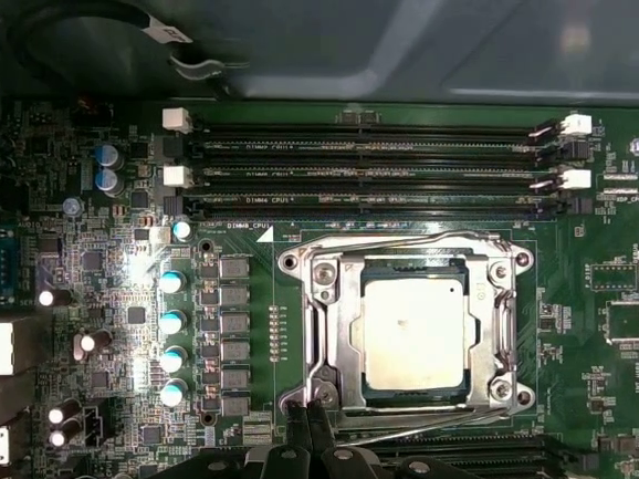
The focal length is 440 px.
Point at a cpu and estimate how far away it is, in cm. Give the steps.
Location: (415, 331)
Edges: (409, 278), (409, 389)
Span in pixels = 389 - 278 = 111 px
Physical span: about 4.3 cm
Distance from the camera = focal length * physical span / span in pixels = 440 * 4.3 / 111 = 17.0 cm
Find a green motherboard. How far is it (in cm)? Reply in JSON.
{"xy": [119, 277], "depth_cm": 16.9}
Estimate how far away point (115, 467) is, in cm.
16.9
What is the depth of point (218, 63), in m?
0.15
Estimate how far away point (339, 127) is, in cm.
16.9
